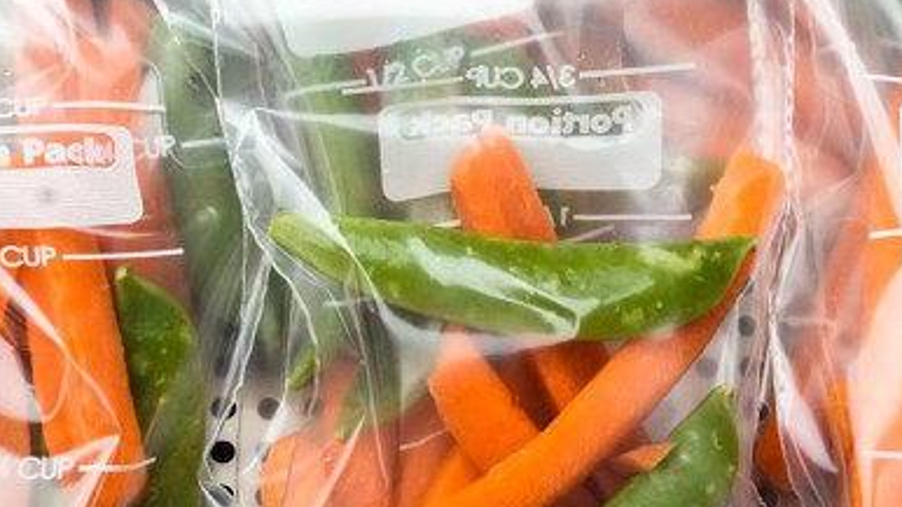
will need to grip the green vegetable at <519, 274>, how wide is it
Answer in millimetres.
Approximately 15 millimetres.

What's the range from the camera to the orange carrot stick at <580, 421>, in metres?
Approximately 0.381 metres.

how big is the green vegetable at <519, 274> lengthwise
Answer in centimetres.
Approximately 7.8 centimetres.

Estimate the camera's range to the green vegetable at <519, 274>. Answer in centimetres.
Approximately 38.7 centimetres.

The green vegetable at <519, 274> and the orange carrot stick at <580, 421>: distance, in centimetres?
Approximately 2.7 centimetres.

